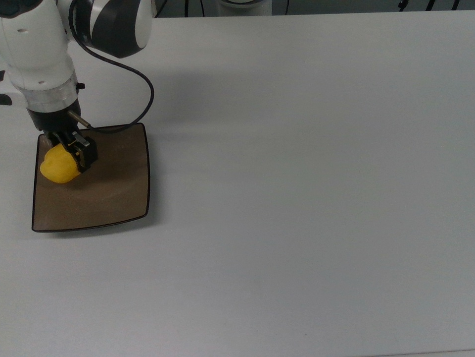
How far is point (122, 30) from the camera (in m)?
0.606
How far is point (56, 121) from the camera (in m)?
0.680
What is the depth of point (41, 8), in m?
0.534
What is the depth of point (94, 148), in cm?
74.2
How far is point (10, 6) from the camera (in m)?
0.520
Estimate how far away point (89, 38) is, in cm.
62.4
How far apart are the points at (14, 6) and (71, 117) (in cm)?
20.5
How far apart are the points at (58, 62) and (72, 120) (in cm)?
12.7
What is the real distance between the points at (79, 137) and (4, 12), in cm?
24.4
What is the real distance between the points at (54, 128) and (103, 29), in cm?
19.0
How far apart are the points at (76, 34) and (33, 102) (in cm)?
11.6
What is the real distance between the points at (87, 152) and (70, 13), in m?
0.227
